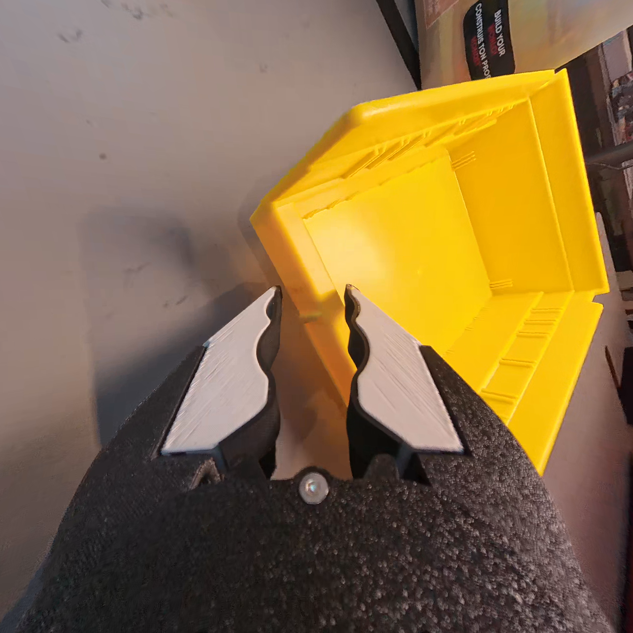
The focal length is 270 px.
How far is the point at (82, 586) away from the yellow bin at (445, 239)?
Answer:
32.2 centimeters
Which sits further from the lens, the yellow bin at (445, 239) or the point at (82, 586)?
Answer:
the yellow bin at (445, 239)
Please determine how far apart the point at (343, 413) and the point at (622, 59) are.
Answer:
175.2 centimeters
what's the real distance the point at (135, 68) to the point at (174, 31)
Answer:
3.7 centimeters
